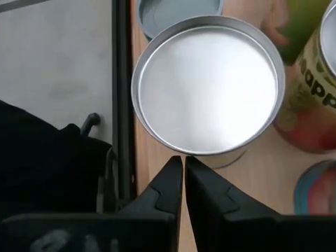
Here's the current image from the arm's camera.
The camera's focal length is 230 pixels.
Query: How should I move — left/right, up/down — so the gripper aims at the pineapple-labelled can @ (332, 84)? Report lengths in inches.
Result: Jog 2.3 inches right and 1.5 inches up.
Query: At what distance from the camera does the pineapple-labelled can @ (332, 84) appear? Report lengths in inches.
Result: That's 3.7 inches.
